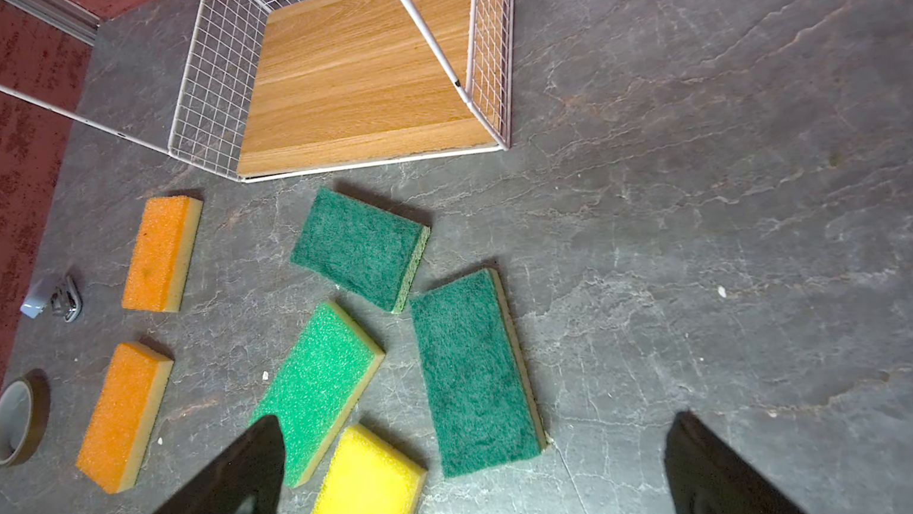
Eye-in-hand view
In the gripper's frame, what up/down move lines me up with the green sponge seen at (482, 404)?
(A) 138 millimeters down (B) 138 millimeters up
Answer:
A
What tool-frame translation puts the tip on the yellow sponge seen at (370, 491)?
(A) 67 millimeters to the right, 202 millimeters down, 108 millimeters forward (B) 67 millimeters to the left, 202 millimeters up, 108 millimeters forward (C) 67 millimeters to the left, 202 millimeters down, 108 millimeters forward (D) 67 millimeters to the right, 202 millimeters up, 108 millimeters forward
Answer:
C
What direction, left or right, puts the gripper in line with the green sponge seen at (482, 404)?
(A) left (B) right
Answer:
B
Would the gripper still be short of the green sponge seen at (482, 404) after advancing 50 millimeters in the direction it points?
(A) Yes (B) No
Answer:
A
